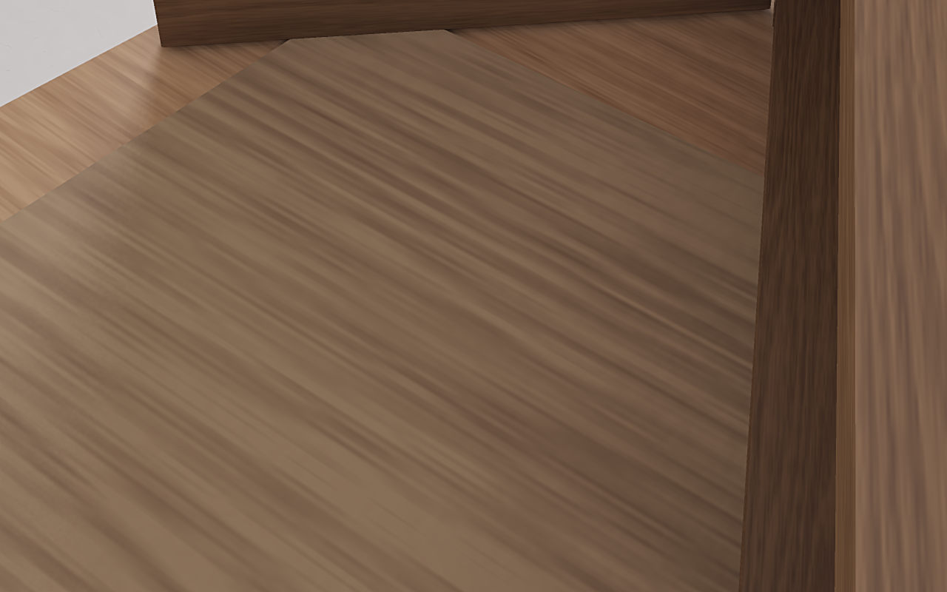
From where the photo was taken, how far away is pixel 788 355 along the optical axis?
47.9 centimetres

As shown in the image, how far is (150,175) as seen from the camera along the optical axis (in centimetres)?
56.9

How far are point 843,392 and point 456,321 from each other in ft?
0.995

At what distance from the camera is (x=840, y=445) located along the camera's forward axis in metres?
0.211

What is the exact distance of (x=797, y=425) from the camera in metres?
0.458

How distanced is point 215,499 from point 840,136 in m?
0.254

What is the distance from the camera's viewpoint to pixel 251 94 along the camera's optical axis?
604 millimetres

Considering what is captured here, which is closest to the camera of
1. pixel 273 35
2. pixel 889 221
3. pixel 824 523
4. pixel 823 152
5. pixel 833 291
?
pixel 889 221

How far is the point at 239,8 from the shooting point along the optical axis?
61.8 centimetres

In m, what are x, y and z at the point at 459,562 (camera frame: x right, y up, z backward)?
(-0.004, -0.074, -0.443)

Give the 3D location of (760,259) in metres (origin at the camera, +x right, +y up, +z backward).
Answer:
(0.094, 0.012, -0.526)

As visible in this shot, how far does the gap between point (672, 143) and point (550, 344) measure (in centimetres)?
11.3

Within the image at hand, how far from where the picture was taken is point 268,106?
1.963 ft

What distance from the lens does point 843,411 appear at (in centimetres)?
21.3

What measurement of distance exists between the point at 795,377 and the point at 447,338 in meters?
0.110

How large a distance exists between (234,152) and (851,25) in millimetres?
347

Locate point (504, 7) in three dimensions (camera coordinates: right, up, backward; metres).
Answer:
(0.012, 0.114, -0.629)

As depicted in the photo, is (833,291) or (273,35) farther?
(273,35)

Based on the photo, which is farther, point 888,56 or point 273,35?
point 273,35

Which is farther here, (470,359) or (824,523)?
(470,359)

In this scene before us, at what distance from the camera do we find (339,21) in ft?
2.056

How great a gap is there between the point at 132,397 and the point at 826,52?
0.284 m

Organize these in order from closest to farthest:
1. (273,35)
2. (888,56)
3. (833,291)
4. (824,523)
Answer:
(888,56)
(824,523)
(833,291)
(273,35)
